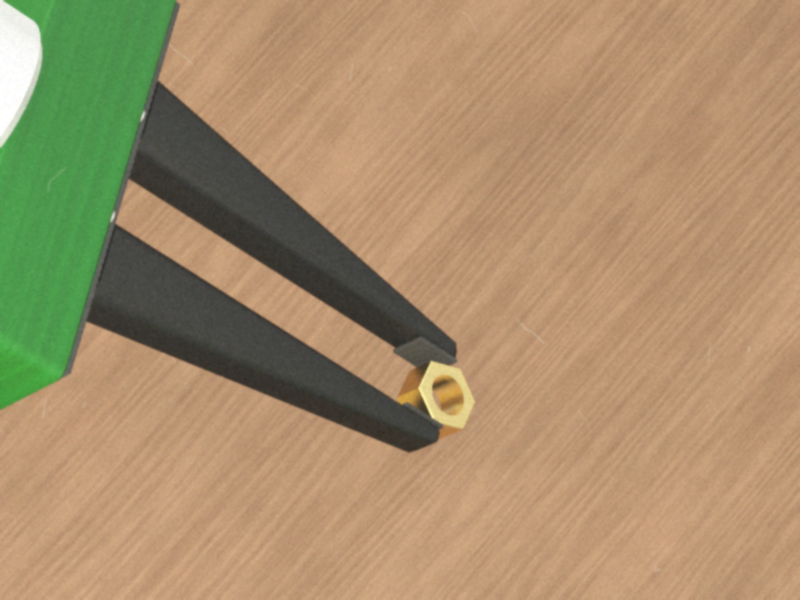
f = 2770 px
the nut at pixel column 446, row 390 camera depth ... 0.82 m
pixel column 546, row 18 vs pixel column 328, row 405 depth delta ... 0.26 m
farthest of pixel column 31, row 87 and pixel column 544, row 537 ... pixel column 544, row 537
